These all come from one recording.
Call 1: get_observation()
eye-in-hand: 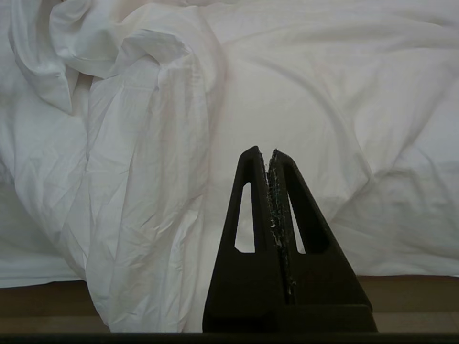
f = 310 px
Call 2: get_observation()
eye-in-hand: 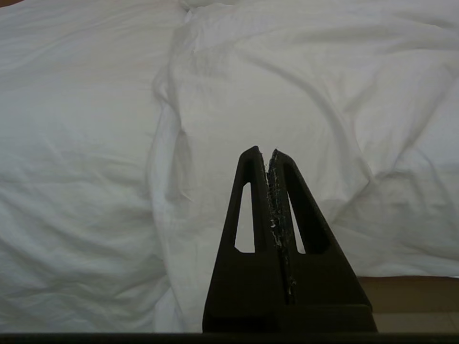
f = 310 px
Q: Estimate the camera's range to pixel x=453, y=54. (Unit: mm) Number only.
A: 496
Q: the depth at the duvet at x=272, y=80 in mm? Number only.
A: 389
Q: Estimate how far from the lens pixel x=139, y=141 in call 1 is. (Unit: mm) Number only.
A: 310
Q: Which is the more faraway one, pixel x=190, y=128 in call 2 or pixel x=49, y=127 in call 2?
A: pixel x=49, y=127 in call 2
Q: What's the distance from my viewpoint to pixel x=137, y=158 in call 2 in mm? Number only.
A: 424
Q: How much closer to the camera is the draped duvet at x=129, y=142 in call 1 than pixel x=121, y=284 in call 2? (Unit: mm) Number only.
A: 109
